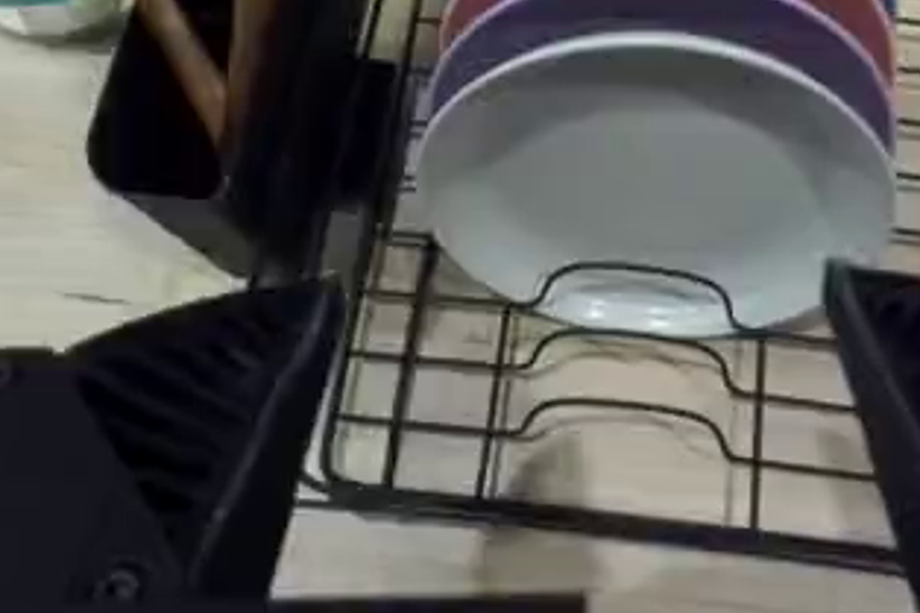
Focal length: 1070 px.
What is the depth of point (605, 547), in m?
0.433
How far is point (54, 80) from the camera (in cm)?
51.4
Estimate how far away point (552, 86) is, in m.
0.372
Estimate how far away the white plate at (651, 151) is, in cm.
38.5
